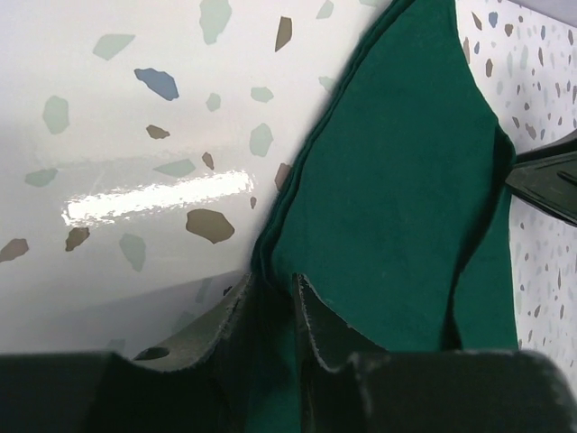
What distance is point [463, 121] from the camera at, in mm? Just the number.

250

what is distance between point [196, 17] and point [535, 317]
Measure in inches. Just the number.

16.6

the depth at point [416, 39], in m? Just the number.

0.209

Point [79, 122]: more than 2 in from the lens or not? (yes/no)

yes

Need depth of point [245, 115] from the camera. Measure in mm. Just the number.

147

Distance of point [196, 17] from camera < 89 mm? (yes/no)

no

